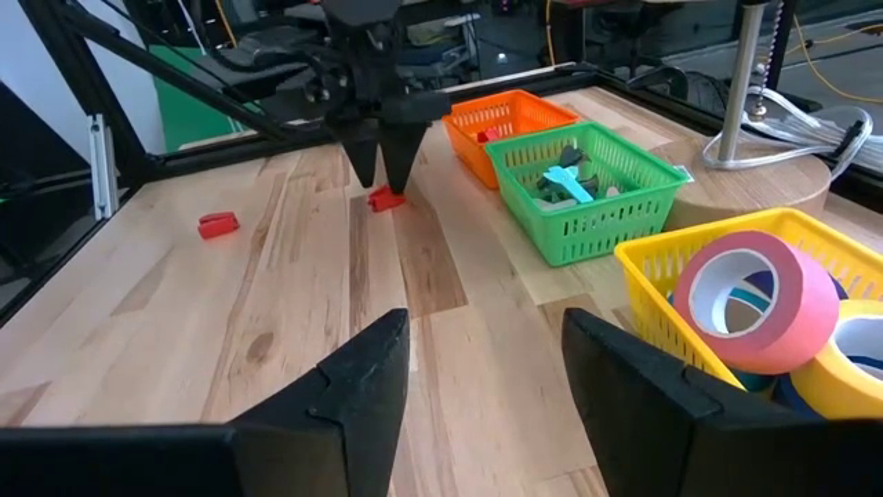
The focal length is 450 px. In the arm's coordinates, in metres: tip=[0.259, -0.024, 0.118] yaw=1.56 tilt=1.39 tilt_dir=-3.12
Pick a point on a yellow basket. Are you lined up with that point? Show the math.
Yellow basket: at (654, 256)
Going straight down, the gripper lands: below the image
Error right in the image ≈ 0.097 m
Error up in the image ≈ 0.139 m
Image right, in the arm's axes = (cos(yaw), sin(yaw)) = (cos(1.56), sin(1.56)) = (0.011, 1.000)
Image up, in the arm's axes = (-sin(yaw), cos(yaw)) = (-1.000, 0.011)
Move = error right × image right + error up × image up = 0.097 × (0.011, 1.000) + 0.139 × (-1.000, 0.011) = (-0.138, 0.099) m
Goal = tip + move = (0.259, -0.024) + (-0.138, 0.099) = (0.121, 0.075) m
Distance to move = √((-0.138)² + 0.099²) = 0.170 m
Lined up (within 0.02 m)? 0.170 ≥ 0.02, so no
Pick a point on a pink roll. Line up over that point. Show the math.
Pink roll: at (767, 349)
Going straight down, the gripper lands: below the image
Error right in the image ≈ 0.106 m
Error up in the image ≈ 0.049 m
Image right, in the arm's axes = (cos(yaw), sin(yaw)) = (cos(1.56), sin(1.56)) = (0.011, 1.000)
Image up, in the arm's axes = (-sin(yaw), cos(yaw)) = (-1.000, 0.011)
Move = error right × image right + error up × image up = 0.106 × (0.011, 1.000) + 0.049 × (-1.000, 0.011) = (-0.048, 0.107) m
Goal = tip + move = (0.259, -0.024) + (-0.048, 0.107) = (0.211, 0.083) m
Distance to move = √((-0.048)² + 0.107²) = 0.117 m
Lined up to begin with (within 0.02 m)? 0.117 ≥ 0.02, so no
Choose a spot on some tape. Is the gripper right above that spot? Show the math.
Tape: at (838, 384)
Going straight down, the gripper lands: below the image
Error right in the image ≈ 0.131 m
Error up in the image ≈ 0.038 m
Image right, in the arm's axes = (cos(yaw), sin(yaw)) = (cos(1.56), sin(1.56)) = (0.011, 1.000)
Image up, in the arm's axes = (-sin(yaw), cos(yaw)) = (-1.000, 0.011)
Move = error right × image right + error up × image up = 0.131 × (0.011, 1.000) + 0.038 × (-1.000, 0.011) = (-0.037, 0.131) m
Goal = tip + move = (0.259, -0.024) + (-0.037, 0.131) = (0.222, 0.107) m
Distance to move = √((-0.037)² + 0.131²) = 0.136 m
Lined up (within 0.02 m)? 0.136 ≥ 0.02, so no
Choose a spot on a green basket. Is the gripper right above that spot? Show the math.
Green basket: at (577, 232)
Going straight down, the gripper lands: below the image
Error right in the image ≈ 0.065 m
Error up in the image ≈ 0.198 m
Image right, in the arm's axes = (cos(yaw), sin(yaw)) = (cos(1.56), sin(1.56)) = (0.011, 1.000)
Image up, in the arm's axes = (-sin(yaw), cos(yaw)) = (-1.000, 0.011)
Move = error right × image right + error up × image up = 0.065 × (0.011, 1.000) + 0.198 × (-1.000, 0.011) = (-0.197, 0.067) m
Goal = tip + move = (0.259, -0.024) + (-0.197, 0.067) = (0.062, 0.043) m
Distance to move = √((-0.197)² + 0.067²) = 0.208 m
Lined up (within 0.02 m)? 0.208 ≥ 0.02, so no
